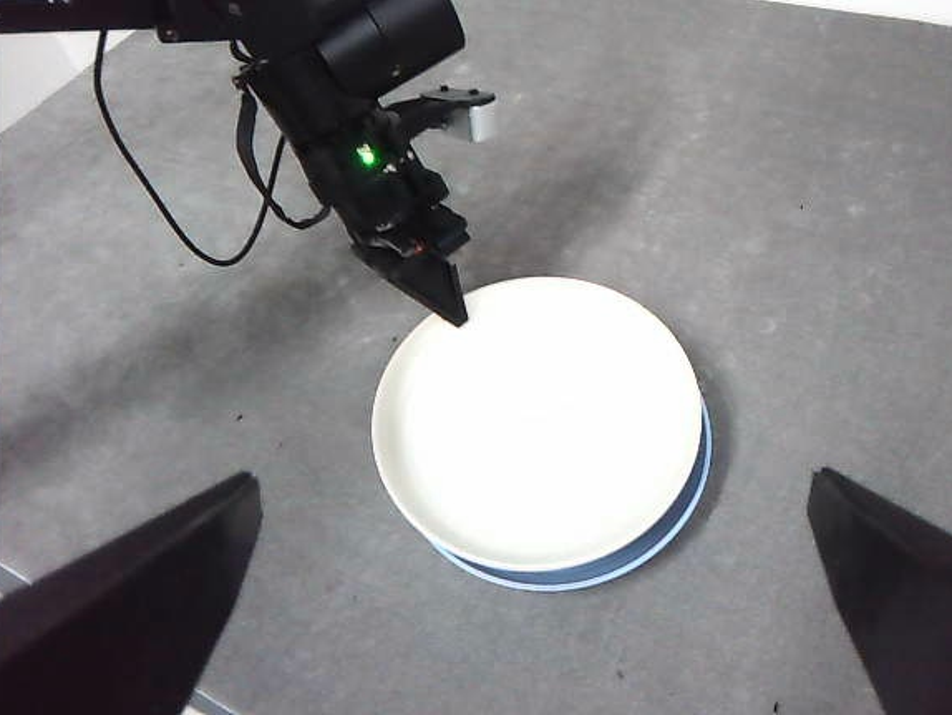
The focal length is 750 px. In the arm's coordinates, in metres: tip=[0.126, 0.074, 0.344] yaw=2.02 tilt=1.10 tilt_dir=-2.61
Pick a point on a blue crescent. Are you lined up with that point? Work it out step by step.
Blue crescent: pixel (679, 516)
Where the gripper would land if lowered vertically: below the picture
Offset right in the picture ≈ 0.038 m
Offset up in the picture ≈ 0.145 m
Picture right, in the arm's axes = (cos(yaw), sin(yaw)) = (cos(2.02), sin(2.02)) = (-0.434, 0.901)
Picture up, in the arm's axes = (-sin(yaw), cos(yaw)) = (-0.901, -0.434)
Move = offset right × picture right + offset up × picture up = 0.038 × (-0.434, 0.901) + 0.145 × (-0.901, -0.434) = (-0.147, -0.029) m
New position = tip + move = (0.126, 0.074) + (-0.147, -0.029) = (-0.021, 0.045) m
Length of the move = √((-0.147)² + (-0.029)²) = 0.150 m
Lined up (within 0.02 m)? 0.150 ≥ 0.02, so no
